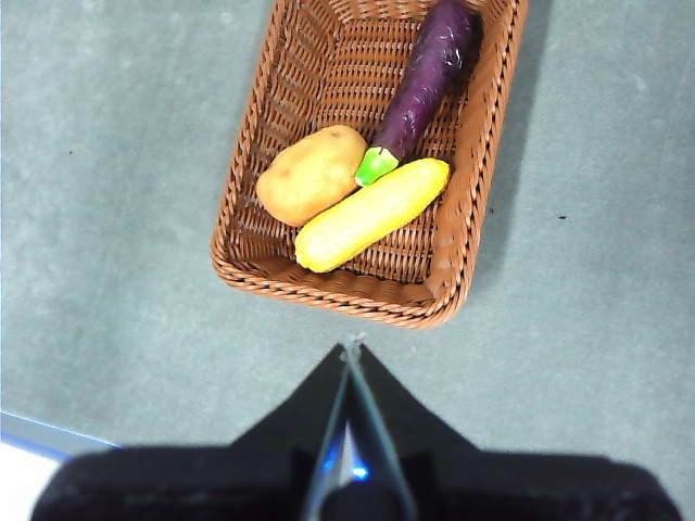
- If this photo were flipped top-to-bottom, which side of the purple eggplant seen at (x=426, y=79) would the brown potato seen at (x=312, y=173) be on: left or right?
A: left B: right
- A
- Suppose this photo were printed on window glass so it reads correctly from indoors. Seen from outdoors, is the brown potato seen at (x=312, y=173) to the right or left of the purple eggplant seen at (x=426, y=79)?
A: left B: right
- B
- Reading the photo row by row from the top, which of the yellow-orange oblong vegetable seen at (x=371, y=213) or the purple eggplant seen at (x=426, y=79) would you reach first?
A: the purple eggplant B: the yellow-orange oblong vegetable
- A
